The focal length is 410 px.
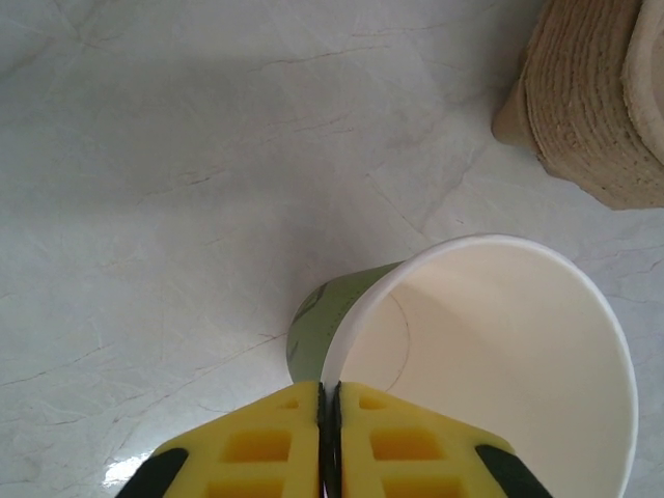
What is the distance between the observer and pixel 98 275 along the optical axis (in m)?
0.169

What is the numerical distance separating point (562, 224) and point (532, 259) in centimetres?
17.0

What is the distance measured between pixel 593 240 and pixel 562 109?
132 mm

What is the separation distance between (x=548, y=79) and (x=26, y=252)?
22.2 centimetres

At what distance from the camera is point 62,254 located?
165mm

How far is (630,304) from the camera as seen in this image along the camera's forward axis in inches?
10.68

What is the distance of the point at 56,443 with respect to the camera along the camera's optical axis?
0.553 feet

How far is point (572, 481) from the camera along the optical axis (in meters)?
0.112

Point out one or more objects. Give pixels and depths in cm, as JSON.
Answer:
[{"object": "empty cup", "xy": [487, 342], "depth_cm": 14.4}]

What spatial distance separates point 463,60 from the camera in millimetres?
217

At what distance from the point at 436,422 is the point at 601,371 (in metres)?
0.071

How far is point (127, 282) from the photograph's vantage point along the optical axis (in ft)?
0.568

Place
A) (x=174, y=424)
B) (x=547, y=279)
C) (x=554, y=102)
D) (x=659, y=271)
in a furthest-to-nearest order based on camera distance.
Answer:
1. (x=659, y=271)
2. (x=174, y=424)
3. (x=554, y=102)
4. (x=547, y=279)

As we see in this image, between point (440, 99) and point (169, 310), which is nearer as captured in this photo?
point (169, 310)

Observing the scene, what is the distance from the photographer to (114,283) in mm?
172

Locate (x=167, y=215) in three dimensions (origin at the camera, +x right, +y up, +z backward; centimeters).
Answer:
(-6.9, 1.5, -17.6)

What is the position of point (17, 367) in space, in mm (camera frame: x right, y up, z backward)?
(-124, -47, -162)

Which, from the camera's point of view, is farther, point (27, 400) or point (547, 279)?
point (27, 400)
